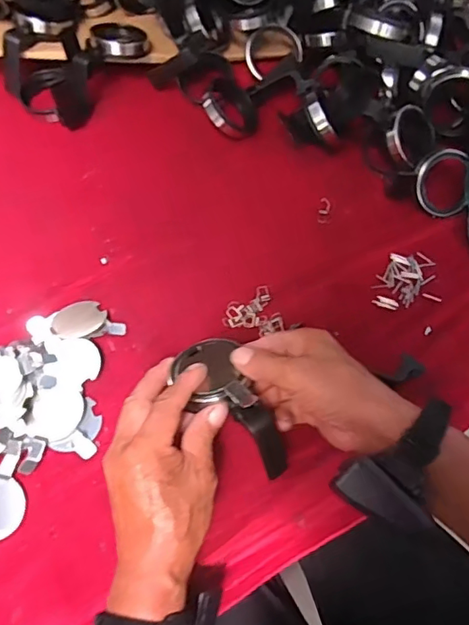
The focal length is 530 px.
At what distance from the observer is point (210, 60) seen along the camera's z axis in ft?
2.353

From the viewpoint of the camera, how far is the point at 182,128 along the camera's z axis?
0.712m

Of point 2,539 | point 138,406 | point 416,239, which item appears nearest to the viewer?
point 138,406

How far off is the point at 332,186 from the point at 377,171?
6.1 cm

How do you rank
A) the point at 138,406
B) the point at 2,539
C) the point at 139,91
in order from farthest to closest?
the point at 139,91, the point at 2,539, the point at 138,406

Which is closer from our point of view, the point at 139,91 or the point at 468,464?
the point at 468,464

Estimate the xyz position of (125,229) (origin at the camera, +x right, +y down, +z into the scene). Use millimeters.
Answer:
(-122, -93, 634)

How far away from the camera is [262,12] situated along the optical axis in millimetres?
712

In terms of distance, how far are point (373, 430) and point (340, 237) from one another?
0.292 meters

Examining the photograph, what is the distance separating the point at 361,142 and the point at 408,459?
43.8 cm

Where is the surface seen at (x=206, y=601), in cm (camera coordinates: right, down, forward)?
(-2.1, 23.1, 40.7)

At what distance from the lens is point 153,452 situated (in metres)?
0.381

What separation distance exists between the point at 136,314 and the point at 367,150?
0.344 m

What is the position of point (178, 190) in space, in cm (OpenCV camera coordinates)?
(-6.3, -14.3, 65.8)

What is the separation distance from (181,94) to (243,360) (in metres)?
0.454

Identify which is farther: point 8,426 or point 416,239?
point 416,239

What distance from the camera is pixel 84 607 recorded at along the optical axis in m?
0.450

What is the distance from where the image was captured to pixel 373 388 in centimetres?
38.1

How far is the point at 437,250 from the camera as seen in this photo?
22.97 inches

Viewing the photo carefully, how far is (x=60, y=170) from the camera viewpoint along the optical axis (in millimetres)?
683

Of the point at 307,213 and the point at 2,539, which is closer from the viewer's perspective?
the point at 2,539

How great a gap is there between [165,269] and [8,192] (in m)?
0.219

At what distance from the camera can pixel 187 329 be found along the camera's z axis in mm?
566
